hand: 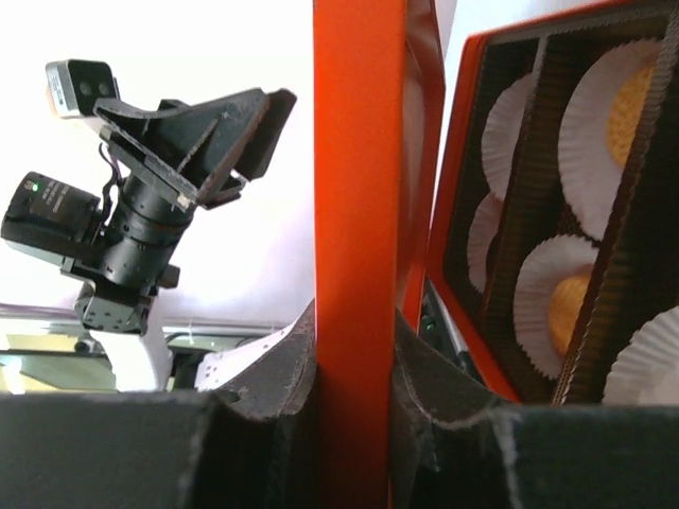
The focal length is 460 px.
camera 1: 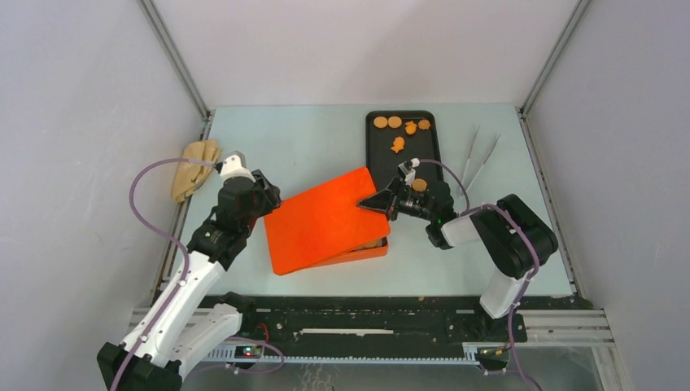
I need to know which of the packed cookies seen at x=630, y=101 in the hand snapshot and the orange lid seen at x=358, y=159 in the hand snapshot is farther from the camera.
The packed cookies
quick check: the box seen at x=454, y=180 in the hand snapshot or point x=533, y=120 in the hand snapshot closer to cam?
Point x=533, y=120 in the hand snapshot
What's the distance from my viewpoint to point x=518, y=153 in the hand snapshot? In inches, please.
10.9 in
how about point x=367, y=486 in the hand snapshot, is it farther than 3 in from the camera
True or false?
True
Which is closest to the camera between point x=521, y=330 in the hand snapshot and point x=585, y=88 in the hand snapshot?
Point x=585, y=88 in the hand snapshot
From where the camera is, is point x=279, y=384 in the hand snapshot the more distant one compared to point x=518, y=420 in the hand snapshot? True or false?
True
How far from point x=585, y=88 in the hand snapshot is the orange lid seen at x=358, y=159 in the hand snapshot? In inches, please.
8.9 in
